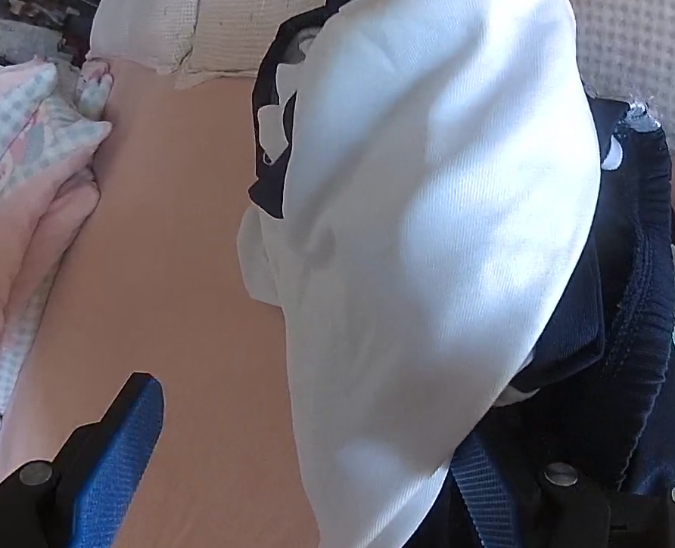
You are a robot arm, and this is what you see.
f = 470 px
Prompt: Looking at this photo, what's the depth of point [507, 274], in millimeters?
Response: About 85 mm.

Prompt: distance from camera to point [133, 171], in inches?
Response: It's 24 in away.

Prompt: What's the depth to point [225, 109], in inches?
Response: 18 in.

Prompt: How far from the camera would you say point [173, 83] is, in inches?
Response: Maybe 23 in.

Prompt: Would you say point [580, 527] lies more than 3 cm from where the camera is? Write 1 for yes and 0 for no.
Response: 1

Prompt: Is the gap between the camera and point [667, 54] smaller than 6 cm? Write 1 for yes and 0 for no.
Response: 0

